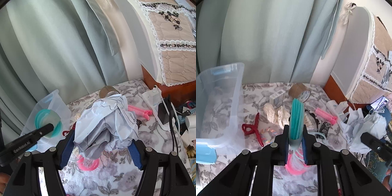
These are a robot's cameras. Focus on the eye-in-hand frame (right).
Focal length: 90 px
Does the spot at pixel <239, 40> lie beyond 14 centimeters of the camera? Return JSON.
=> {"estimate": true}
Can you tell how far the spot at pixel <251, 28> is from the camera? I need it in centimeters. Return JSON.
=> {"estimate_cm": 24.6}
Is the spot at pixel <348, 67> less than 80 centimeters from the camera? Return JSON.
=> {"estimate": true}
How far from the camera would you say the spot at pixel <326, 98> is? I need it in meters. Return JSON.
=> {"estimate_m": 0.503}
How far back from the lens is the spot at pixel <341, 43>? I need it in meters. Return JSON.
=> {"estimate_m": 0.378}
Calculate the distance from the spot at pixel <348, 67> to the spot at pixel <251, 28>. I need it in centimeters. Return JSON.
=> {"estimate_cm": 44.5}
